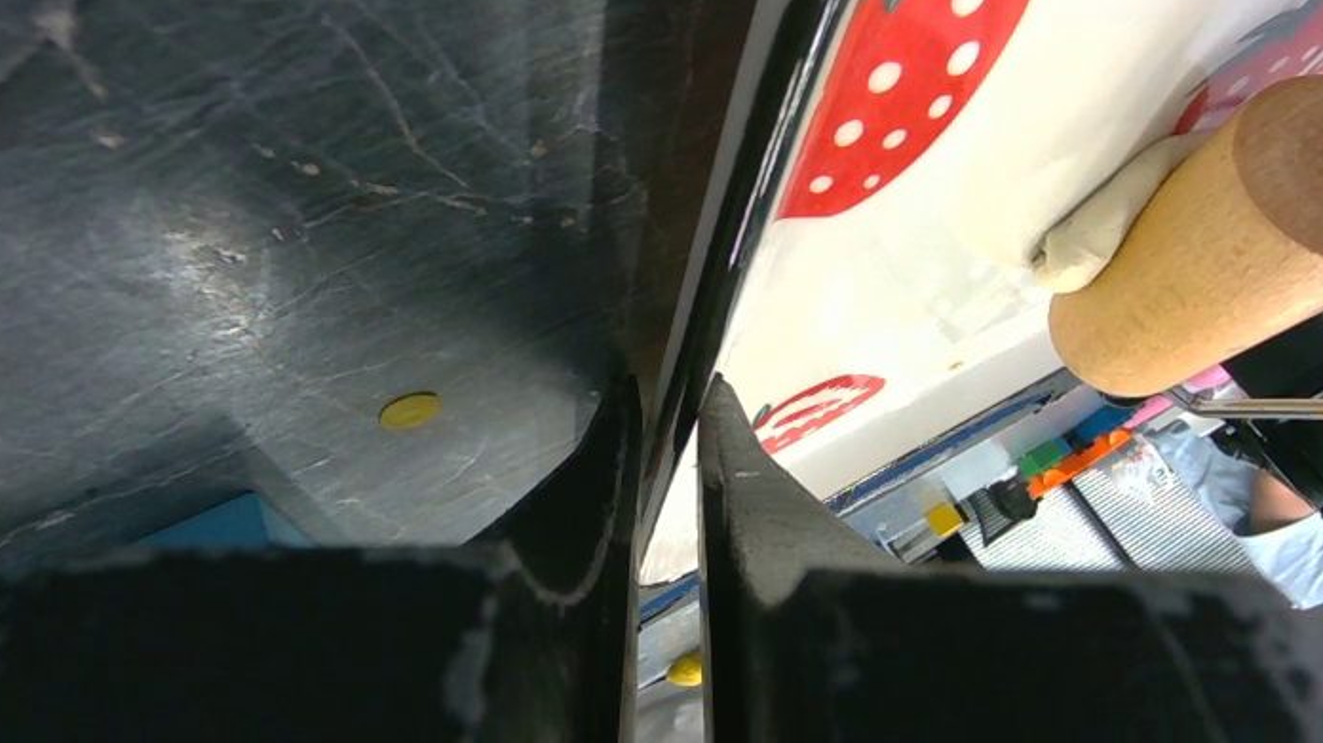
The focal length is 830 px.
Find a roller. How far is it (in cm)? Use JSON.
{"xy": [1261, 232], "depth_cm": 15.2}
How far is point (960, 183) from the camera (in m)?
0.143
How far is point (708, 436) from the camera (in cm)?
11.2
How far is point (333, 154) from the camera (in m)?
0.071
